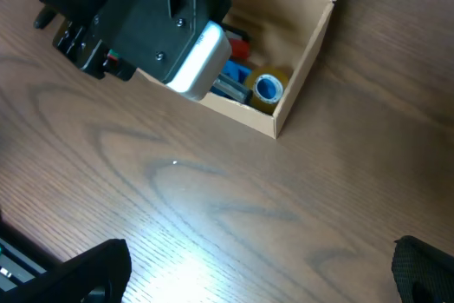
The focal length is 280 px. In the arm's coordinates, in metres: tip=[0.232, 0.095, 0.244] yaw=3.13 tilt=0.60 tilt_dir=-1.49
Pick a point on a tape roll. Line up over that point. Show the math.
Tape roll: at (265, 82)
Going straight down, the gripper lands at: (271, 218)
Offset right in the image ≈ -0.006 m
Offset up in the image ≈ 0.161 m
Image right, in the arm's axes = (cos(yaw), sin(yaw)) = (cos(3.13), sin(3.13)) = (-1.000, 0.012)
Image up, in the arm's axes = (-sin(yaw), cos(yaw)) = (-0.012, -1.000)
Move = offset right × image right + offset up × image up = -0.006 × (-1.000, 0.012) + 0.161 × (-0.012, -1.000) = (0.004, -0.161) m
Goal = tip + move = (0.232, 0.095) + (0.004, -0.161) = (0.236, -0.066) m
Distance to move = √(0.004² + (-0.161)²) = 0.161 m
Lined up before moving (within 0.02 m)? 0.161 ≥ 0.02, so no
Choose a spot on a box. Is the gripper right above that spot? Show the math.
Box: at (284, 24)
Going straight down, the gripper lands at: (271, 218)
Offset right in the image ≈ 0.017 m
Offset up in the image ≈ 0.235 m
Image right, in the arm's axes = (cos(yaw), sin(yaw)) = (cos(3.13), sin(3.13)) = (-1.000, 0.012)
Image up, in the arm's axes = (-sin(yaw), cos(yaw)) = (-0.012, -1.000)
Move = offset right × image right + offset up × image up = 0.017 × (-1.000, 0.012) + 0.235 × (-0.012, -1.000) = (-0.020, -0.235) m
Goal = tip + move = (0.232, 0.095) + (-0.020, -0.235) = (0.212, -0.140) m
Distance to move = √((-0.020)² + (-0.235)²) = 0.236 m
Lined up (within 0.02 m)? 0.236 ≥ 0.02, so no
